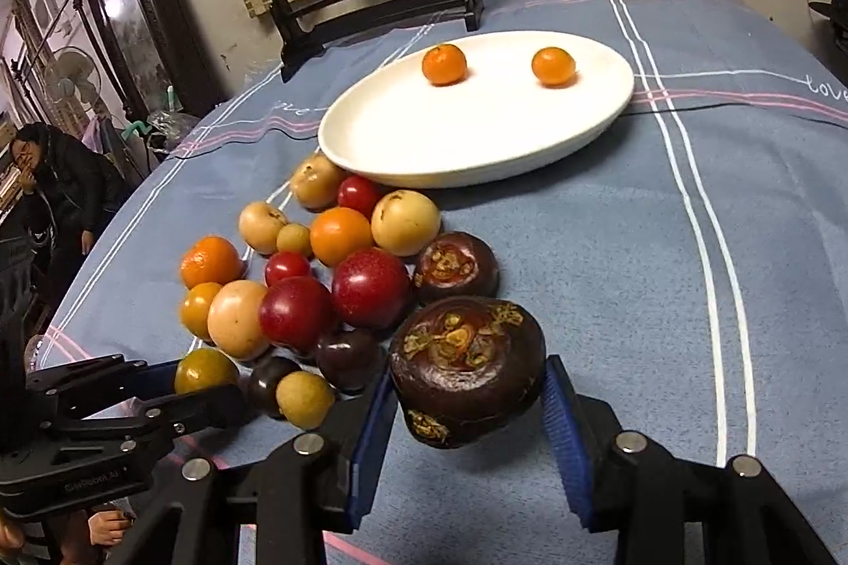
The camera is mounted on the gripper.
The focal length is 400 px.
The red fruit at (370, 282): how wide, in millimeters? 37 millimeters wide.
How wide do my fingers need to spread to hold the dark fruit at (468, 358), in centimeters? Probably around 4.5 centimeters.
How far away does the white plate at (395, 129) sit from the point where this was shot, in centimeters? 32.6 centimeters from the camera.
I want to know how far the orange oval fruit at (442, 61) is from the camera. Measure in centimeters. It's about 34.6 centimeters away.
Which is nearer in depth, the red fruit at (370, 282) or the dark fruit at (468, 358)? the dark fruit
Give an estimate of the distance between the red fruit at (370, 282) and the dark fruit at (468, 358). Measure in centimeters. It's about 8.4 centimeters.
